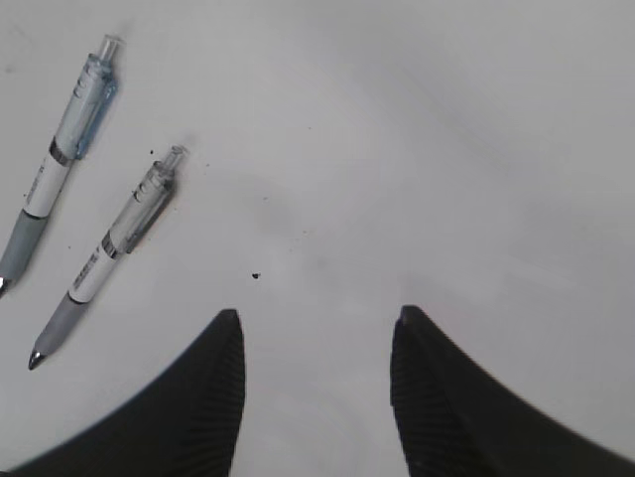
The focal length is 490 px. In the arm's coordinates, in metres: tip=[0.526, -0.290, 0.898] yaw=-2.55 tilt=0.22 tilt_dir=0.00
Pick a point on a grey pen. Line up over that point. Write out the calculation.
Grey pen: pixel (151, 196)
Where the gripper would land: (354, 206)
Error right in the image ≈ -0.095 m
Error up in the image ≈ 0.002 m
Image right, in the arm's axes = (cos(yaw), sin(yaw)) = (cos(-2.55), sin(-2.55)) = (-0.830, -0.558)
Image up, in the arm's axes = (-sin(yaw), cos(yaw)) = (0.558, -0.830)
Move = error right × image right + error up × image up = -0.095 × (-0.830, -0.558) + 0.002 × (0.558, -0.830) = (0.080, 0.051) m
New position = tip + move = (0.526, -0.290) + (0.080, 0.051) = (0.606, -0.239) m
Length of the move = √(0.080² + 0.051²) = 0.095 m
Lined up to begin with (within 0.02 m)? 0.095 ≥ 0.02, so no
